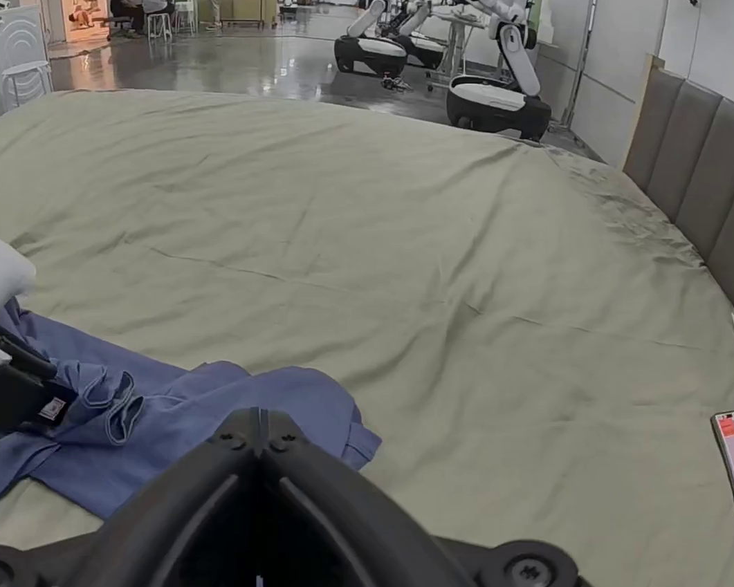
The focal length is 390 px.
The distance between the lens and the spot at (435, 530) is 27.2 centimeters.
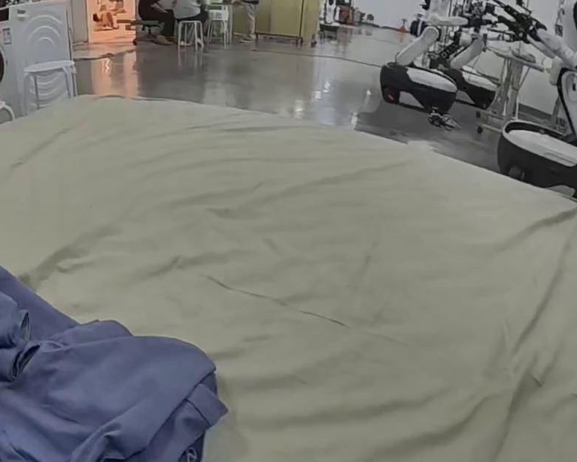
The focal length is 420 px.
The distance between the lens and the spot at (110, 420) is 26.5 centimeters.
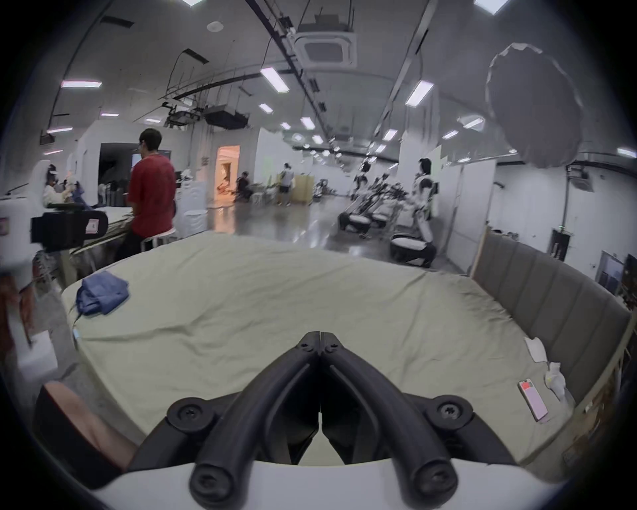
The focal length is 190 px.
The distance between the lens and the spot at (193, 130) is 551.4 centimeters.
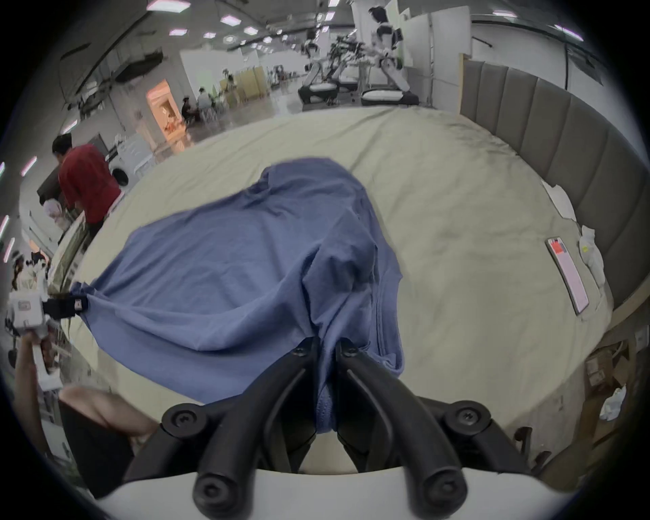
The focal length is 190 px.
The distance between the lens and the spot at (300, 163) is 33.5 centimeters.
